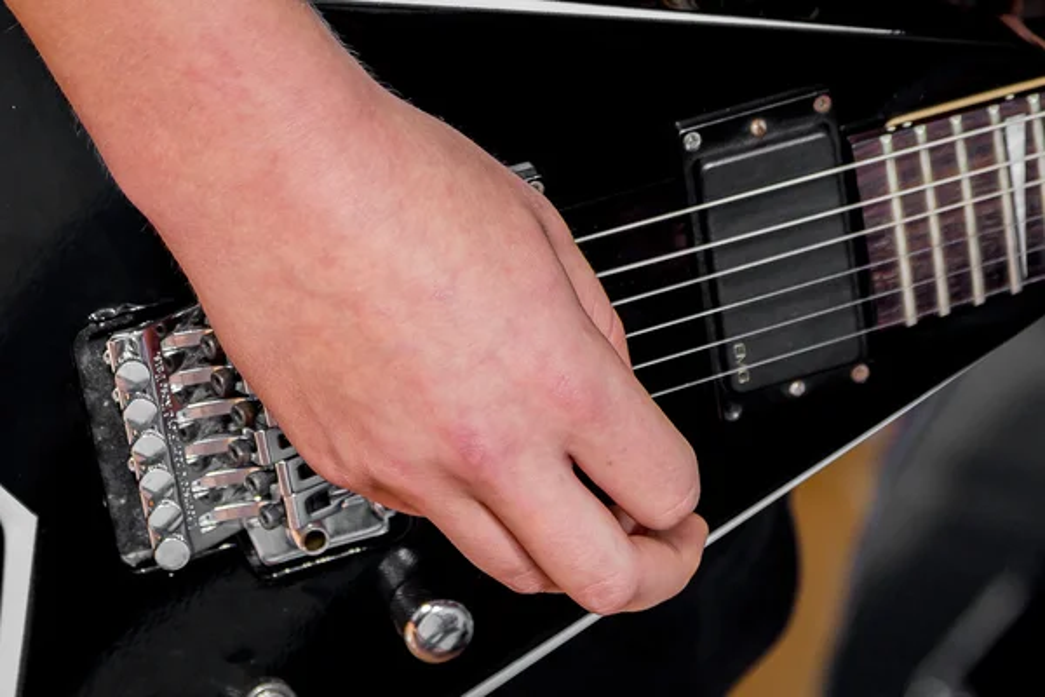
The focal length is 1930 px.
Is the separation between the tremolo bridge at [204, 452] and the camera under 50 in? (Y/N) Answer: Y
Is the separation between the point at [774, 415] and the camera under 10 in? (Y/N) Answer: N
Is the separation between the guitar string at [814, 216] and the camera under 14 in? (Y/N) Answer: N
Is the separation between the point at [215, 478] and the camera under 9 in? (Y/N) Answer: N
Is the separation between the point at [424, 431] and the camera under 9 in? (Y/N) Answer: N
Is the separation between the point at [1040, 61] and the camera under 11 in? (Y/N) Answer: N
